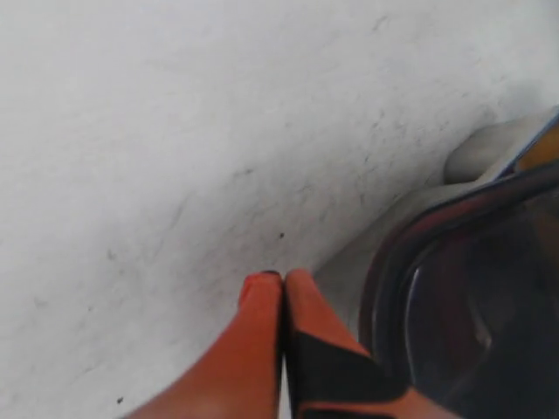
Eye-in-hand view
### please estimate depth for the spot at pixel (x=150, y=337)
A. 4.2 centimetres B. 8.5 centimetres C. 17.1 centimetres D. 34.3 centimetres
C. 17.1 centimetres

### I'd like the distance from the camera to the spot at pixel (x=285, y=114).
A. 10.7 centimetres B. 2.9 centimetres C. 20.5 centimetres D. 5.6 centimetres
C. 20.5 centimetres

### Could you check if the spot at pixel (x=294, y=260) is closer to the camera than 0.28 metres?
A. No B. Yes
B. Yes

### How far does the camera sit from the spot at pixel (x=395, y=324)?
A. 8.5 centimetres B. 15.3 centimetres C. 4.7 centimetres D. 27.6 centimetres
B. 15.3 centimetres

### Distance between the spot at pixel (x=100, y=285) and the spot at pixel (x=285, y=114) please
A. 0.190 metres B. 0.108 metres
B. 0.108 metres

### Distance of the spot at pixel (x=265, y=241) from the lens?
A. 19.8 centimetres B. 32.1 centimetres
A. 19.8 centimetres

